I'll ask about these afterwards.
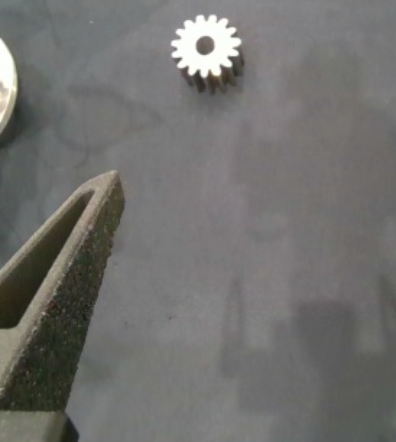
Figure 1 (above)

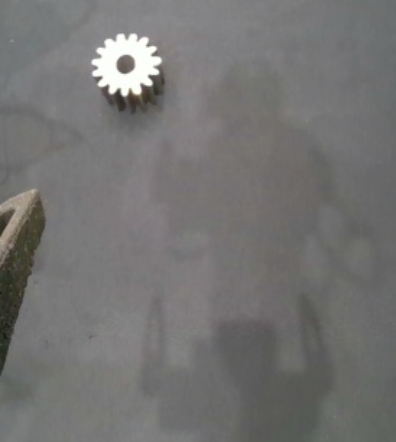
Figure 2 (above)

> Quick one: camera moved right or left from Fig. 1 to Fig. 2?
right
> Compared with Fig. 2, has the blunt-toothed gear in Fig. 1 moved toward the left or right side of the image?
right
